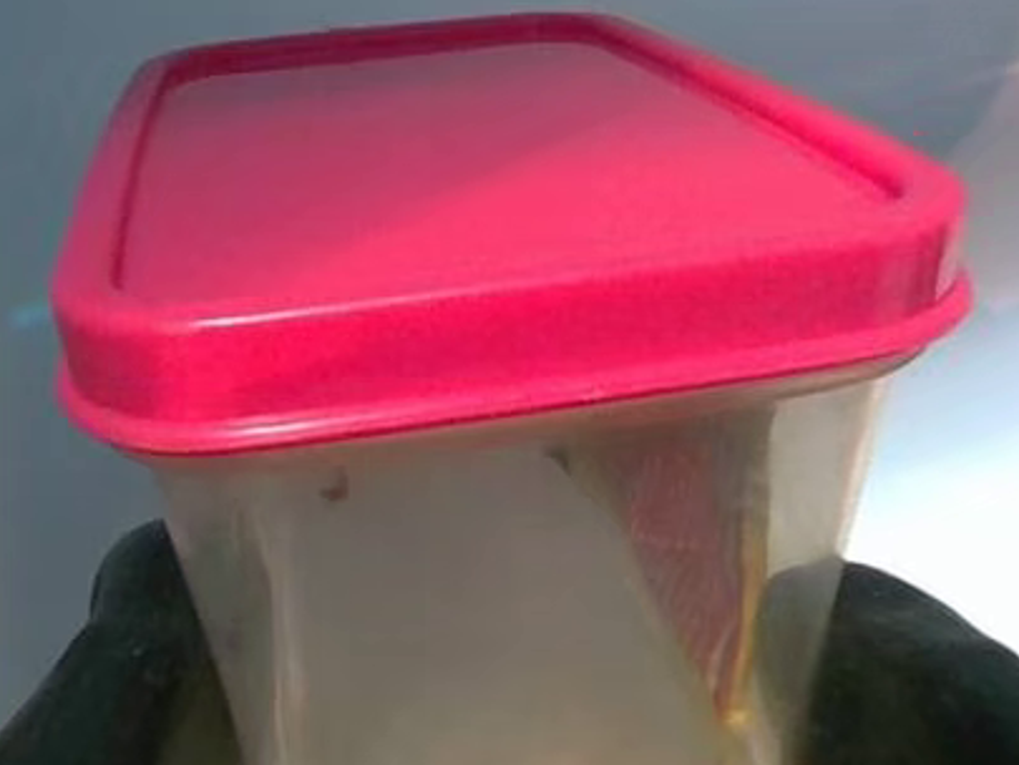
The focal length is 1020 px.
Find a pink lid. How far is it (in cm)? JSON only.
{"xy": [361, 232], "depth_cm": 6.9}
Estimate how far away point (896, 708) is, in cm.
7.4
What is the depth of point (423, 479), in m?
0.068
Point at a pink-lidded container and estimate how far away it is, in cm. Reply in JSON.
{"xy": [489, 333], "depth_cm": 6.1}
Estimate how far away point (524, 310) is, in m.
0.061
